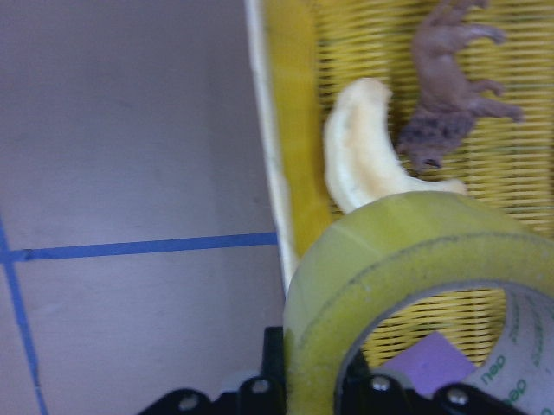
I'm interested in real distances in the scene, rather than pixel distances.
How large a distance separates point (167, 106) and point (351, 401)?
0.253 metres

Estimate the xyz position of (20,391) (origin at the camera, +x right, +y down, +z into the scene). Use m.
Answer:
(-0.238, 0.169, 0.368)

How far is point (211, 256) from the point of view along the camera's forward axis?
1.075ft

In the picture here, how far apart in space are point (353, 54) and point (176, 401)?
0.250 meters

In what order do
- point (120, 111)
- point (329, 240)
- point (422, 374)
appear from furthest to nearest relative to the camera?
1. point (120, 111)
2. point (422, 374)
3. point (329, 240)

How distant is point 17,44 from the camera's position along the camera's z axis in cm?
30.0

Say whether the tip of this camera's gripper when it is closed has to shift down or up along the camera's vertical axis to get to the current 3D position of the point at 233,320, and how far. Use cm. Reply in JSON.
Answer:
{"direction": "down", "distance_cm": 3.6}

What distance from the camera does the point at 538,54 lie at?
27.5cm

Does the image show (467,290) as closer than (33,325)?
Yes

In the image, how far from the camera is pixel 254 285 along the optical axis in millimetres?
331

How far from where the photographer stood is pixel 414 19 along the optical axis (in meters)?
0.273

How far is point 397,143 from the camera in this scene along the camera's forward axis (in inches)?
11.10

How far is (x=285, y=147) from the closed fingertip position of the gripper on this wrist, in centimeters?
12.7

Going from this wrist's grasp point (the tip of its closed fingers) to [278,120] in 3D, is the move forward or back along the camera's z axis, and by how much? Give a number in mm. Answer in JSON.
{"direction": "forward", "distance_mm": 77}

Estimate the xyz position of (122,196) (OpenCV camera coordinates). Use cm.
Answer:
(-12.4, -1.0, 32.1)

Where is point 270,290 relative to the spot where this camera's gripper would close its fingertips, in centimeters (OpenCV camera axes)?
(-1.9, 0.9, 17.0)

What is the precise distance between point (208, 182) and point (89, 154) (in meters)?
0.096

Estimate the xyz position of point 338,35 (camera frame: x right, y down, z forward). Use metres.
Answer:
(0.041, -0.120, 0.278)

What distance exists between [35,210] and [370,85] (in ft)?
0.918

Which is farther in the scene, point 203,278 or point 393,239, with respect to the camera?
point 203,278

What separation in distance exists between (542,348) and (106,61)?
0.318 meters

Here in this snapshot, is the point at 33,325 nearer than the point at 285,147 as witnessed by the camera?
No

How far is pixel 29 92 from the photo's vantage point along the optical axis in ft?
1.008

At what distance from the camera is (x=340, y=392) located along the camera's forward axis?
0.417 feet

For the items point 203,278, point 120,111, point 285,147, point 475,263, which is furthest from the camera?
point 203,278

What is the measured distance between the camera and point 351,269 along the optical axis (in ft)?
0.432

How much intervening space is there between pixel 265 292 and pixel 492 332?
18.2 cm
